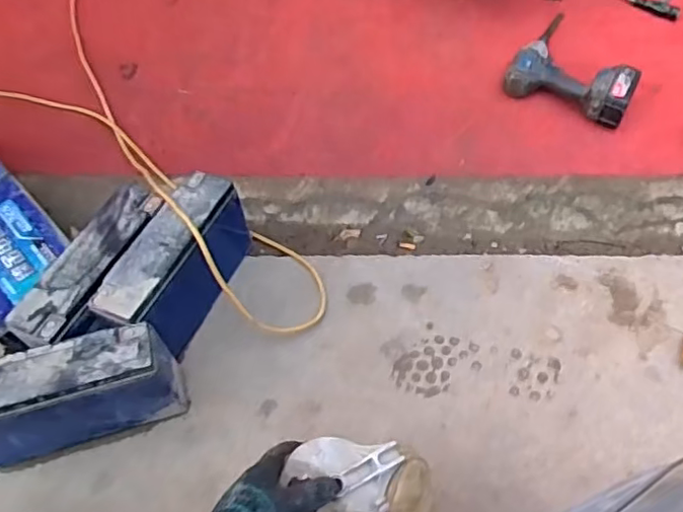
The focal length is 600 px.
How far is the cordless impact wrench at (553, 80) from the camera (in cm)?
127.1
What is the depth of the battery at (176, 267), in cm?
96.8
